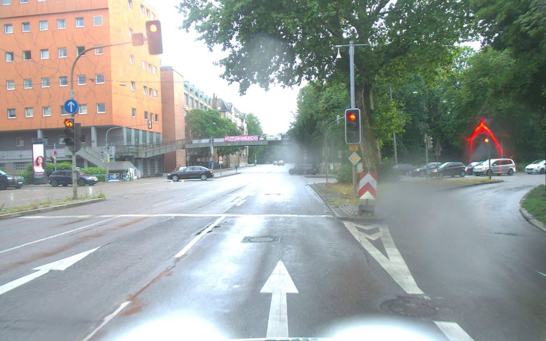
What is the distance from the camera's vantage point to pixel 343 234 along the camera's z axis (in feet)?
33.0

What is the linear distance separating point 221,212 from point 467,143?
2304 inches

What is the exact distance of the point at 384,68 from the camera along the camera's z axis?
30.0m

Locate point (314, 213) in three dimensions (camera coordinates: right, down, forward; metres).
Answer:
(1.15, 1.37, 14.35)

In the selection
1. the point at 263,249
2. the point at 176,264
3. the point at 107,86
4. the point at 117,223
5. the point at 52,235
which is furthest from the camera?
the point at 107,86

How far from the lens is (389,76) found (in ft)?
106

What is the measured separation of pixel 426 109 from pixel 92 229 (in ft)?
201

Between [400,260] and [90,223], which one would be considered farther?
[90,223]

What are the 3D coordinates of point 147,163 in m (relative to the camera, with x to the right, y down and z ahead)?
(-21.43, -0.61, 75.65)

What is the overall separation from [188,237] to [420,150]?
2560 inches

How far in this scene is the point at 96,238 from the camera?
31.8ft

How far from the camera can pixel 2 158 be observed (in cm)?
6745

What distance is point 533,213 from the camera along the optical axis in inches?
602

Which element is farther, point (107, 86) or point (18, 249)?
point (107, 86)

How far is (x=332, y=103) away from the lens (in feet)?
218

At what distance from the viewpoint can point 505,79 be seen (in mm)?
13435

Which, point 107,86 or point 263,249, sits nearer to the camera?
point 263,249

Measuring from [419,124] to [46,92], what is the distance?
53.5 m

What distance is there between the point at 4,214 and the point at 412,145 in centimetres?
5979

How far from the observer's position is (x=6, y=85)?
2652 inches

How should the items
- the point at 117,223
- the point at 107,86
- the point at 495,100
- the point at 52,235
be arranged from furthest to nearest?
the point at 107,86, the point at 495,100, the point at 117,223, the point at 52,235

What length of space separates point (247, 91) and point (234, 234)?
18045 millimetres

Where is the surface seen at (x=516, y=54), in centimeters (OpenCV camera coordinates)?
(710, -321, 1364)
